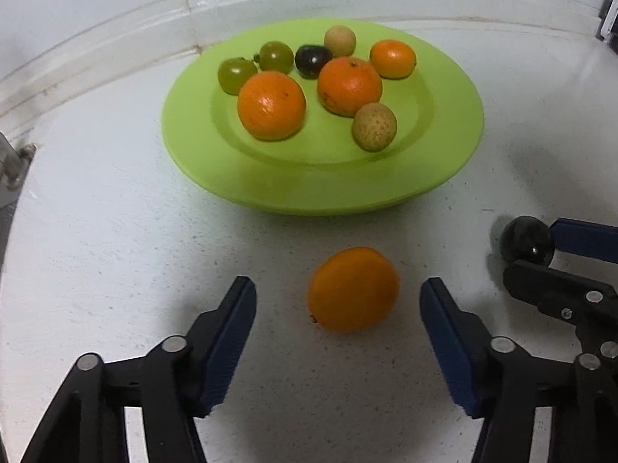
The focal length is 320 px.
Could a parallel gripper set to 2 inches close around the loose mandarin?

Yep.

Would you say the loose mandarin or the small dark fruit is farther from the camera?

The small dark fruit.

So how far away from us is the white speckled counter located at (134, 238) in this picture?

6 inches.

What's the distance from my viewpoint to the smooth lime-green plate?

7 inches.

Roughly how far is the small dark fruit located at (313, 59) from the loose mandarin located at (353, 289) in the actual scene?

7 inches.

